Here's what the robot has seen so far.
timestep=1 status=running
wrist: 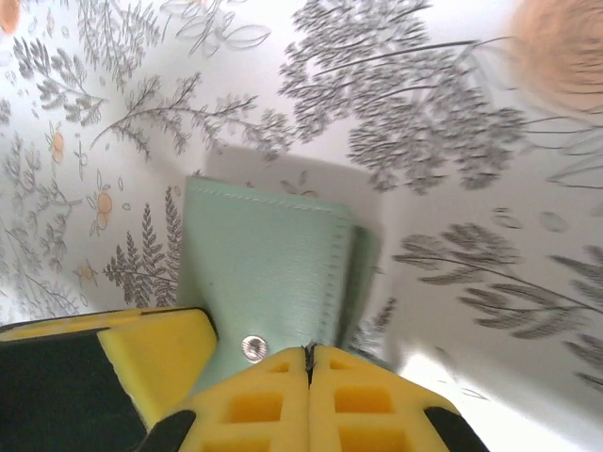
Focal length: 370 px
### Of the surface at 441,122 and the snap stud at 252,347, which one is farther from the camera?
snap stud at 252,347

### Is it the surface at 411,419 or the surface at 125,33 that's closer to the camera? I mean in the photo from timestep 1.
surface at 411,419

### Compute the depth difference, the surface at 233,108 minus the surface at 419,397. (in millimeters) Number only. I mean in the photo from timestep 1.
78

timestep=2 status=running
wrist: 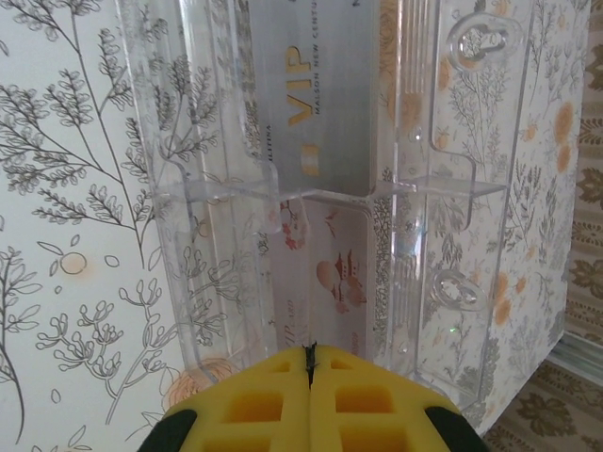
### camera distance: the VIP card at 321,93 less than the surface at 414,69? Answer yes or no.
Yes

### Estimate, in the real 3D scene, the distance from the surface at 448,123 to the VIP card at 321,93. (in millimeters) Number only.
168

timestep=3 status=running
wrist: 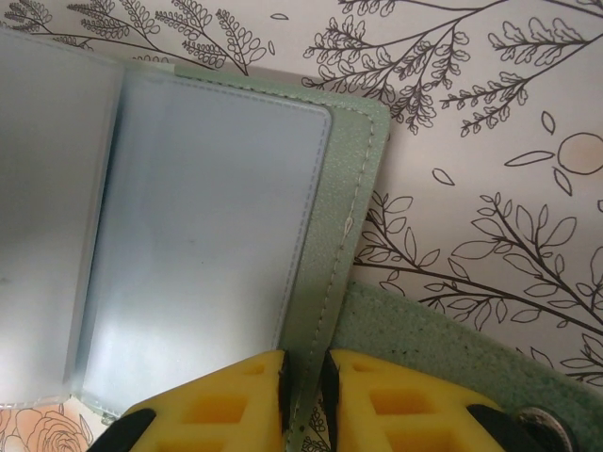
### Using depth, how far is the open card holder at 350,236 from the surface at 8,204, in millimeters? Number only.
89

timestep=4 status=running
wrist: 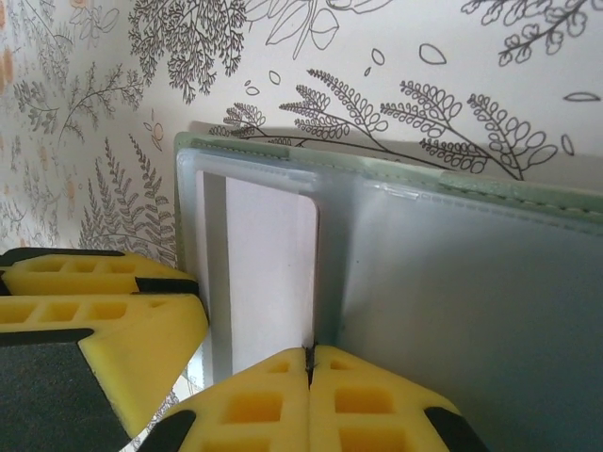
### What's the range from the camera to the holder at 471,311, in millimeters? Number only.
73

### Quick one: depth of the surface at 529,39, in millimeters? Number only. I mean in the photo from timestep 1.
93

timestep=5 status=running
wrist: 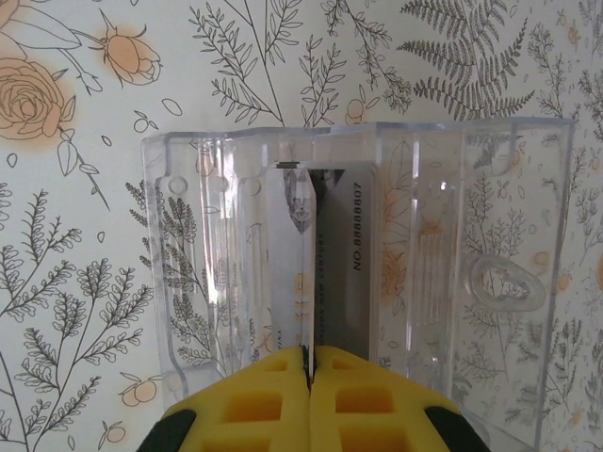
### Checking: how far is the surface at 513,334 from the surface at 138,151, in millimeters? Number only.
269

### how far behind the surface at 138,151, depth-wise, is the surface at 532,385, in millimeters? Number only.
145

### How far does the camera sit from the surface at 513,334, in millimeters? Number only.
263

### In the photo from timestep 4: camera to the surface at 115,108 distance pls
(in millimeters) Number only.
182

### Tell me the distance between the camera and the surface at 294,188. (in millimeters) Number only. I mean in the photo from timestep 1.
132

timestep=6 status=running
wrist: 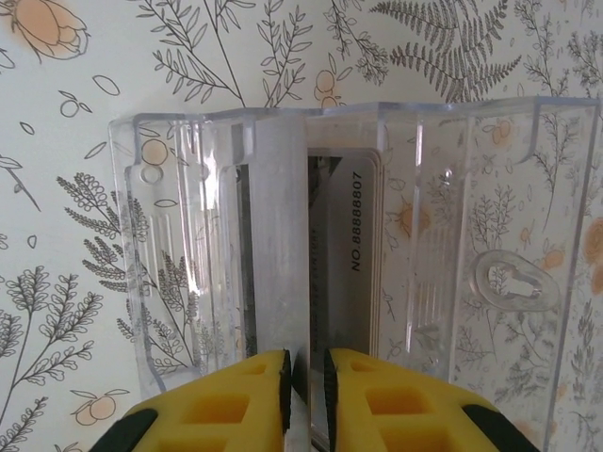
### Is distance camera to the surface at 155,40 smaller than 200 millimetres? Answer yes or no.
Yes

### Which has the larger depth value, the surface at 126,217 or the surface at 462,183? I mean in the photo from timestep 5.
surface at 462,183

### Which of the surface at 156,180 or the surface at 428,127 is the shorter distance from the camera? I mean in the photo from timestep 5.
surface at 156,180

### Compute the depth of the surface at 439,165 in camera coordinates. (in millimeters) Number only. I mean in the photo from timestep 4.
80

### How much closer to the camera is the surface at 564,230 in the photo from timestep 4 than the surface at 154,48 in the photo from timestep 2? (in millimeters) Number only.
81

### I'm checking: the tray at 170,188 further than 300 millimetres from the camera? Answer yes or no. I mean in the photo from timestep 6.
No

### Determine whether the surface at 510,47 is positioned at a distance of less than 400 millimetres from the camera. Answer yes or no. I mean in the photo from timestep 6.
Yes

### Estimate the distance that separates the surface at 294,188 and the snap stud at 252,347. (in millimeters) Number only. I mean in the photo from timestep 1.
58

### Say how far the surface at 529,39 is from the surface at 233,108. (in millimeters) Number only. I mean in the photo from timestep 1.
100

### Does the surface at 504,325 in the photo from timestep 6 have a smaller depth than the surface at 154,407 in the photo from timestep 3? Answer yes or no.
No

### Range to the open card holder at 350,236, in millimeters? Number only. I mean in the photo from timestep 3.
88

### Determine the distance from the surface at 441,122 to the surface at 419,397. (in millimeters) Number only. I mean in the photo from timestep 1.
74

